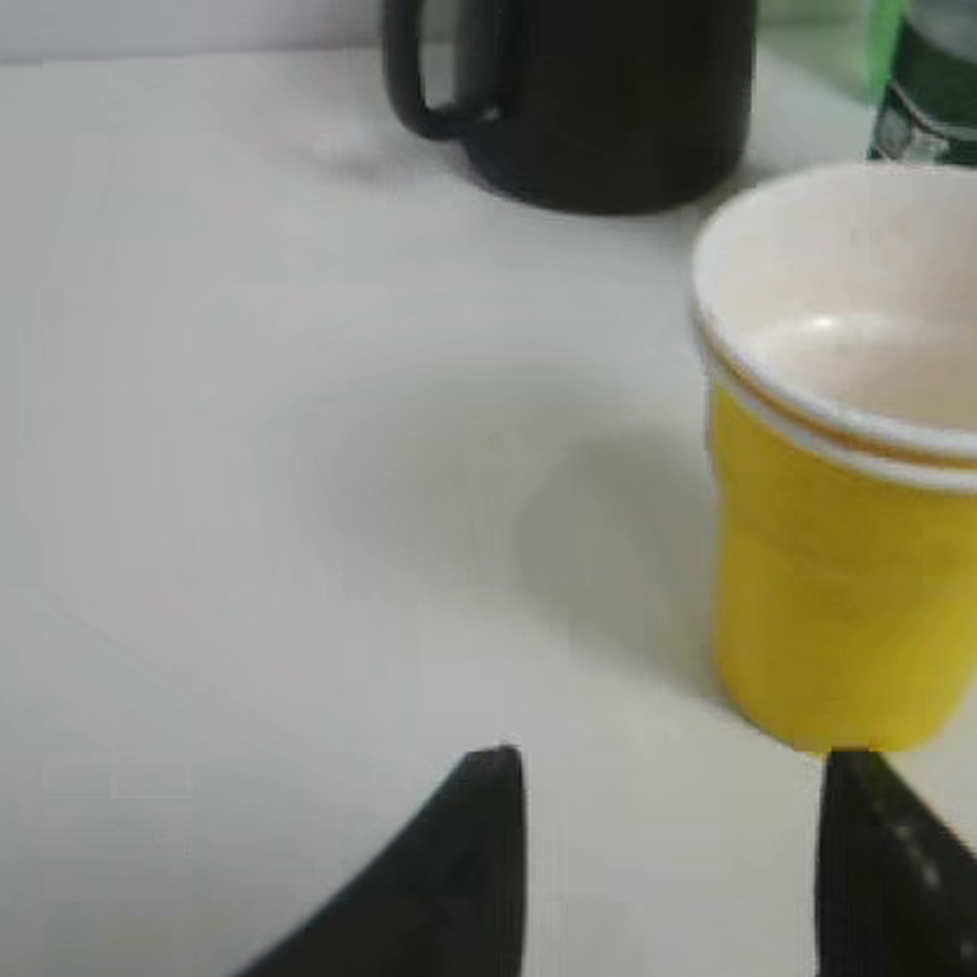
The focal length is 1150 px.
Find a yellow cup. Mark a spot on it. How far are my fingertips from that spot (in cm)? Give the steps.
Where the fingertips would meet: pixel (669, 865), depth ≈ 12.0 cm
Yellow cup: pixel (886, 538), depth ≈ 15.5 cm
Forward = object depth - fingertip depth = 15.5 - 12.0 = 3.5 cm
Right of the fingertips ≈ 3.0 cm
Down from the fingertips ≈ -3.3 cm
Total distance = sqrt(forward^2 + right^2 + down^2) = sqrt(3.5^2 + 3.0^2 + (-3.3)^2) = 5.7 cm
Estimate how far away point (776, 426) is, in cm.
14.8
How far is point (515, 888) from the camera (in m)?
0.111
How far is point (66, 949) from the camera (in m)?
0.170
